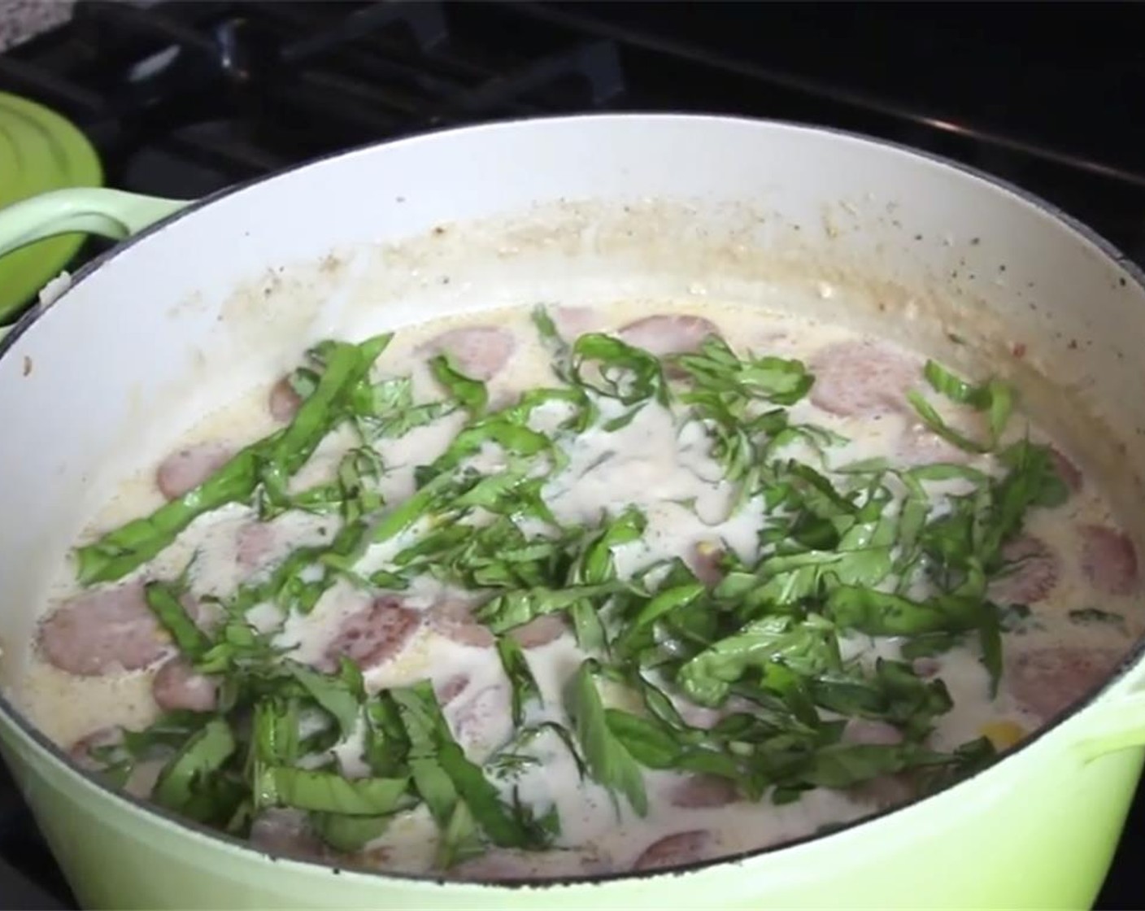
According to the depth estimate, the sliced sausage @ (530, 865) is fifty-five centimetres from the camera.
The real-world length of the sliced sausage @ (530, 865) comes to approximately four centimetres.
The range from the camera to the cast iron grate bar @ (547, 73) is seventy-five centimetres.
